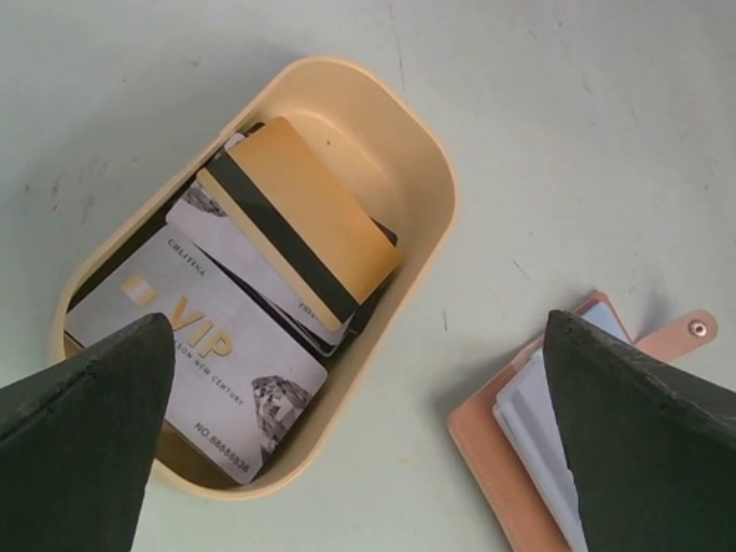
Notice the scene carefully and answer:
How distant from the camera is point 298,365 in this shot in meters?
0.247

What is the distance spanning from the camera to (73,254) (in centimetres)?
24.2

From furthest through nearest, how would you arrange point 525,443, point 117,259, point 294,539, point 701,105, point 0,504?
point 701,105 → point 525,443 → point 294,539 → point 117,259 → point 0,504

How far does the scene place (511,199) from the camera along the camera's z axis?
1.233ft

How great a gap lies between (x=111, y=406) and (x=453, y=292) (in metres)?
0.239

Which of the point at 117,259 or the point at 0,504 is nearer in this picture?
the point at 0,504

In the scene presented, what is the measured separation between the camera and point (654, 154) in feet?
1.546

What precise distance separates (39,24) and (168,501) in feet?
0.657

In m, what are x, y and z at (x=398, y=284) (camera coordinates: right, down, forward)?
(0.013, 0.003, 0.278)

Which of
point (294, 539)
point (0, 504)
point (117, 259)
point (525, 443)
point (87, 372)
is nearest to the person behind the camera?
point (0, 504)

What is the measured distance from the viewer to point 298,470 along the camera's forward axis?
0.219m

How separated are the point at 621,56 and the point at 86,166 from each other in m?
0.411

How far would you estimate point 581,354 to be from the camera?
126 millimetres

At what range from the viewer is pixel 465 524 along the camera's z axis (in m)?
0.298

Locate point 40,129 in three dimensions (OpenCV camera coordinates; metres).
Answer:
(-0.130, -0.058, 0.248)

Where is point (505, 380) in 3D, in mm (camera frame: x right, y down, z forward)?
(70, 53, 325)

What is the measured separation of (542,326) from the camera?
0.359m

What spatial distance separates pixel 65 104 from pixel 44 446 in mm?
206

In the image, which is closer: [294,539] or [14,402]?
[14,402]

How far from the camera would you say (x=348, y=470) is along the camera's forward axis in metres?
0.276

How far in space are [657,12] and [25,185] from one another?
1.715 ft

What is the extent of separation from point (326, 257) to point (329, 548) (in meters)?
0.119

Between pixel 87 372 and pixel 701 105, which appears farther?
pixel 701 105
